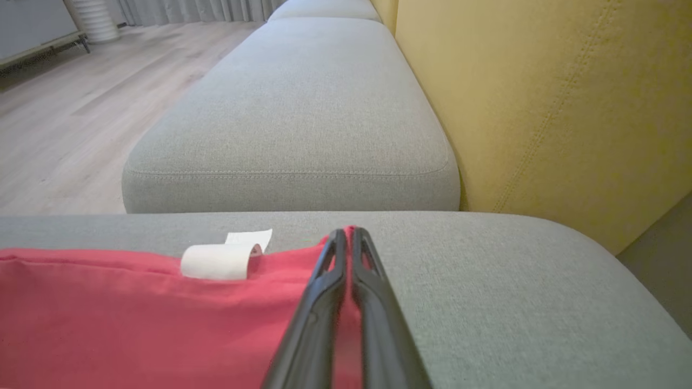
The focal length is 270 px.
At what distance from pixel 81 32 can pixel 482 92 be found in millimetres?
3051

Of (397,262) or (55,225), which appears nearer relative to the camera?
(397,262)

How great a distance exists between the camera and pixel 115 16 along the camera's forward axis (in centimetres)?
263.2

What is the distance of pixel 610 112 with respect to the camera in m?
0.273

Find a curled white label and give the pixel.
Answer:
[221, 259]

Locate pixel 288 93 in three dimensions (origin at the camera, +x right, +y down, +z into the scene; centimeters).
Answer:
(-10.9, -23.2, 50.1)

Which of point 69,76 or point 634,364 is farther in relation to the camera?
point 69,76

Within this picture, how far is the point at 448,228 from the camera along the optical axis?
0.909ft

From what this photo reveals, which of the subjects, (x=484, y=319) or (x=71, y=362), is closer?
(x=71, y=362)

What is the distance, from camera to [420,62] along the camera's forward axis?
0.709 meters

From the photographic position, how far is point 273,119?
437 mm

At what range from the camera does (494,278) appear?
0.224 meters

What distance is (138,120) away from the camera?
3.953 feet

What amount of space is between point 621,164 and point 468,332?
316 mm

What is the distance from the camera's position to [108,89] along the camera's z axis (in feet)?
4.826

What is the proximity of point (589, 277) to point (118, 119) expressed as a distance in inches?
66.77

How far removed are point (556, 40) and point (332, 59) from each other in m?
0.506

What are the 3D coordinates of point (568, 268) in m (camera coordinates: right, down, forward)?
(0.206, 0.048, 0.241)
